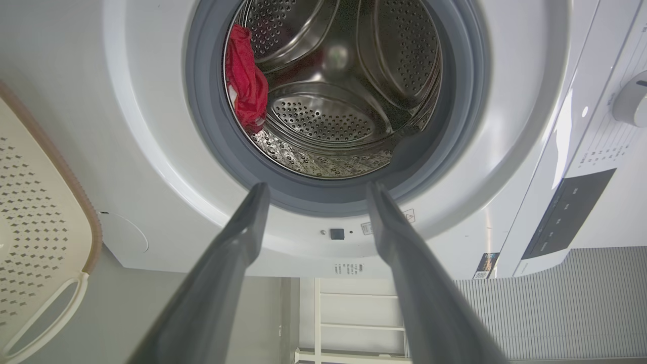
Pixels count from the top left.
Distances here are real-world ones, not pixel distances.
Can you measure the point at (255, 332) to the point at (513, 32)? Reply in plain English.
The distance from the point at (255, 332) to the point at (513, 32) is 1355 mm.
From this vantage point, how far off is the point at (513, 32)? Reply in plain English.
The distance between the lens and the point at (513, 32) is 238 mm.
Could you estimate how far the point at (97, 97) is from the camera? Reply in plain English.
From where the picture was taken, the point at (97, 97) is about 297 mm away.
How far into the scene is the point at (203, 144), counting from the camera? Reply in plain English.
The camera depth at the point at (203, 144) is 344 mm.
